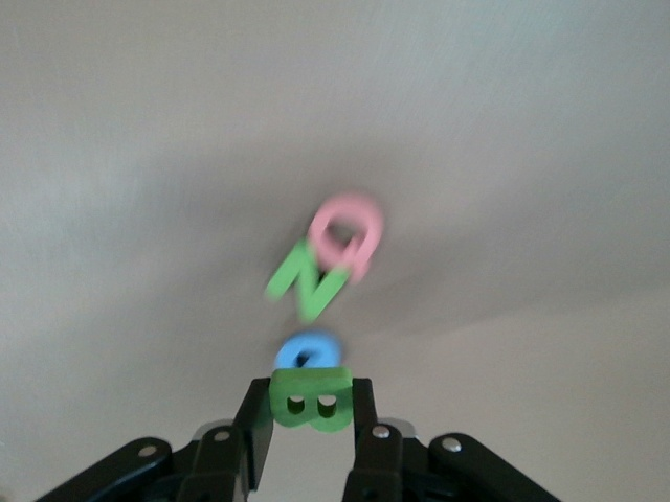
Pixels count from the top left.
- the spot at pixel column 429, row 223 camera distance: 0.193 metres
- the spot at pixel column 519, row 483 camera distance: 0.092 metres
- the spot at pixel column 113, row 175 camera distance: 0.191 metres
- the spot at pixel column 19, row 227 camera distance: 0.200 metres
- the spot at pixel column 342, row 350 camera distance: 0.217 metres
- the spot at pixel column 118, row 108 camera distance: 0.181 metres
